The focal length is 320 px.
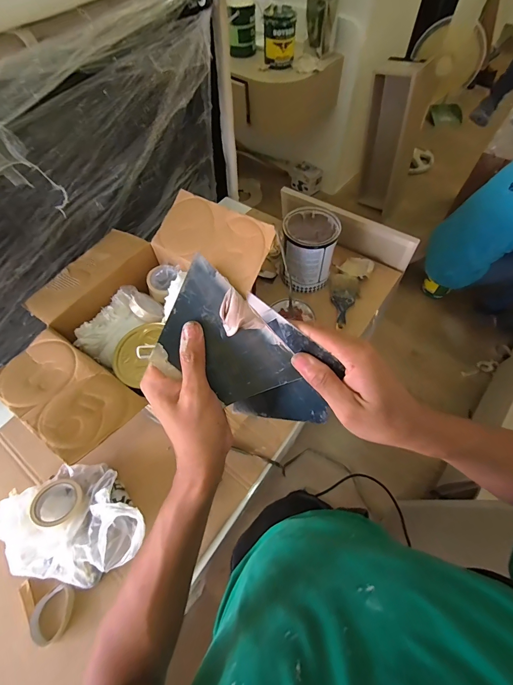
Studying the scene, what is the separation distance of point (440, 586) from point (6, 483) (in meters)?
0.927

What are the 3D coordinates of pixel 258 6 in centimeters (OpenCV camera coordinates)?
(1.2, -178.4, 169.2)

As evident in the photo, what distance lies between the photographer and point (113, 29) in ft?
2.262

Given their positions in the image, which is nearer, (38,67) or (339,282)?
(38,67)

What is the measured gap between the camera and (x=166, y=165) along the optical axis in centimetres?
98.6

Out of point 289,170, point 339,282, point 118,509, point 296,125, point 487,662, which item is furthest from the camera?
point 289,170

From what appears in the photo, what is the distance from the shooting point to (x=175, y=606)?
31.8 centimetres

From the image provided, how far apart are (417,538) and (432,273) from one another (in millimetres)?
1374

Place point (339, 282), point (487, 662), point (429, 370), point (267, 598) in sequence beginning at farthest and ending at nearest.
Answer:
point (429, 370)
point (339, 282)
point (267, 598)
point (487, 662)

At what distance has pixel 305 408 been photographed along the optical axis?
314 millimetres

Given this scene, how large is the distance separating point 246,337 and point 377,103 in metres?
2.310

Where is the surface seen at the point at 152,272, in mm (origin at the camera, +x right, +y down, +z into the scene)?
(-283, -191, 868)

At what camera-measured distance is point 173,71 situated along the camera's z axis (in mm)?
826

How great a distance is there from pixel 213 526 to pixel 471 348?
1783 mm

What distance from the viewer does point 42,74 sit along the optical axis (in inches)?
24.32

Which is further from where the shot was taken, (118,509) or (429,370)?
(429,370)

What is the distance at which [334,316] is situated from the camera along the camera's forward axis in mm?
974

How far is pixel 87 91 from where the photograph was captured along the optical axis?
719mm

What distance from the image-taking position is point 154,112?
0.859 meters

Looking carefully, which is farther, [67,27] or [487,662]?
[67,27]

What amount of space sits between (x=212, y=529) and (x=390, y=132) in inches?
87.57

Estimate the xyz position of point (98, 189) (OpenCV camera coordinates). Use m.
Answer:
(-0.424, -0.409, 0.852)

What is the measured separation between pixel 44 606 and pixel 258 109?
2641mm
